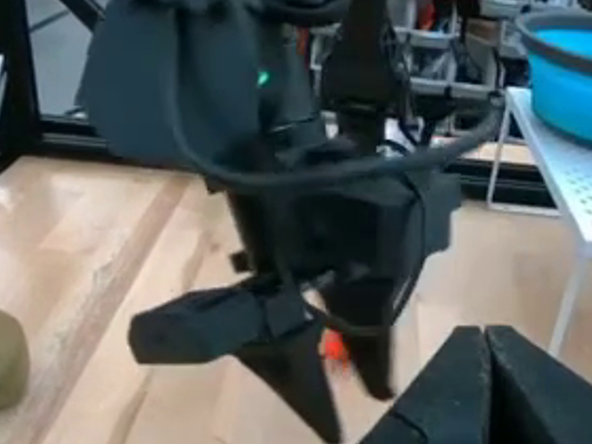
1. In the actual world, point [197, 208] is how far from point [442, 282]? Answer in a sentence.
The straight-line distance between point [197, 208] and point [442, 282] is 10 inches.
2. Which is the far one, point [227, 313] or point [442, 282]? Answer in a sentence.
When point [227, 313] and point [442, 282] are compared by camera distance, the farther is point [442, 282].
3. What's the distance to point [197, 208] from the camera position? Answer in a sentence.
Point [197, 208] lies at roughly 28 inches from the camera.
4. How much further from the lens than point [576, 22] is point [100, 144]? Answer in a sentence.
Behind point [576, 22], at a greater camera distance, sits point [100, 144], by 6 inches.
